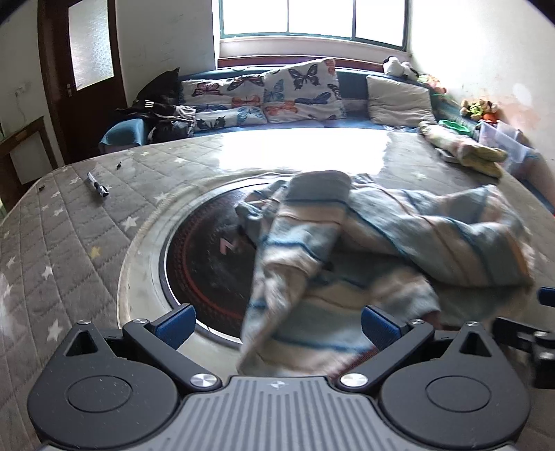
Input: Report the depth value at the round dark inset at (207, 263). Round it.
Output: Its depth is about 0.24 metres.
Input: Find which of the surface at (234, 111) and the surface at (451, 237) lies farther from the camera.
Output: Farther: the surface at (234, 111)
Input: delta depth the surface at (478, 226) vs the surface at (187, 329)? Round it.
Output: 0.06 metres behind.
Input: Which of these is closer to the viewer: the surface at (96, 141) or the surface at (327, 164)?
Output: The surface at (327, 164) is nearer.
Input: Looking at this photo, what's the depth of the surface at (340, 257)? Round it.
Output: About 0.23 metres.
Input: Give me the direct distance from the round dark inset at (207, 263) to the surface at (478, 226). Round it.
Output: The distance is about 0.26 metres.
